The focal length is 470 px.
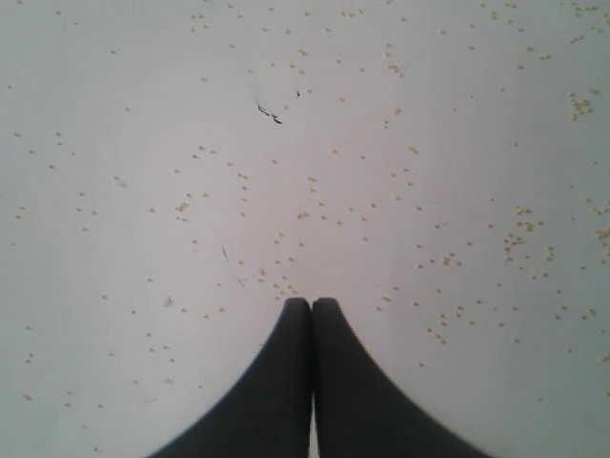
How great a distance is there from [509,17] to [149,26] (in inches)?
6.70

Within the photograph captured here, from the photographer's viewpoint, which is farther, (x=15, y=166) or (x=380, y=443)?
(x=15, y=166)

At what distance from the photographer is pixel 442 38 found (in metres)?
0.220

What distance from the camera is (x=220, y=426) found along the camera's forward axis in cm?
6.6

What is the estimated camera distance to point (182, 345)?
22.7cm

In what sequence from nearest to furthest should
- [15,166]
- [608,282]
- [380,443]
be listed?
[380,443] → [608,282] → [15,166]

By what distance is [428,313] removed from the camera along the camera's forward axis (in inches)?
8.62

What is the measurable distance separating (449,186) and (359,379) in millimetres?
156

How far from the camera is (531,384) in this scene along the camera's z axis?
215 millimetres

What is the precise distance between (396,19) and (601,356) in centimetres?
18.0

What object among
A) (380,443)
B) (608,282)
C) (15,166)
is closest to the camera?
(380,443)

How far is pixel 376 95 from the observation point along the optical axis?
0.222m

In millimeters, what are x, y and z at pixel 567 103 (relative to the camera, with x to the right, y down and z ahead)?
(120, -47, 215)

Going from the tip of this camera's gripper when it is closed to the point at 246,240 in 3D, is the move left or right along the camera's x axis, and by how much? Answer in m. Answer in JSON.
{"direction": "left", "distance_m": 0.029}

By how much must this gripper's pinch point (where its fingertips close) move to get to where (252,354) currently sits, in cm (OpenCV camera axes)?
(-2.6, 3.8, 10.5)

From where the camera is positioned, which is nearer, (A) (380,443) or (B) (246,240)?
(A) (380,443)

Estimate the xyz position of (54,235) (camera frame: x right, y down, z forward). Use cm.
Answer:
(-12.2, 1.3, 23.2)

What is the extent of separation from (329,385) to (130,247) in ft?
0.578

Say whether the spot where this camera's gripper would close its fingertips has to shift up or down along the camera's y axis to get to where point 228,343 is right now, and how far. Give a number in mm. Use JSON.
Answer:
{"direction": "down", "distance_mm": 33}

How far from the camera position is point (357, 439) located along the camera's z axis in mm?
62

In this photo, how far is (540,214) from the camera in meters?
0.216

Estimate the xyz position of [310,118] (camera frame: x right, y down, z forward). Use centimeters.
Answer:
(0.3, -4.3, 22.4)

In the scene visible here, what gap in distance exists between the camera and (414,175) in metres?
0.220

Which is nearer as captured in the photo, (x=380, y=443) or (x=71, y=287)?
(x=380, y=443)

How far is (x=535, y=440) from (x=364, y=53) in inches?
7.64

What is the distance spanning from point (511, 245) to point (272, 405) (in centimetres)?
17.6

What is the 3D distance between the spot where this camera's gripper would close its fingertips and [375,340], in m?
0.110
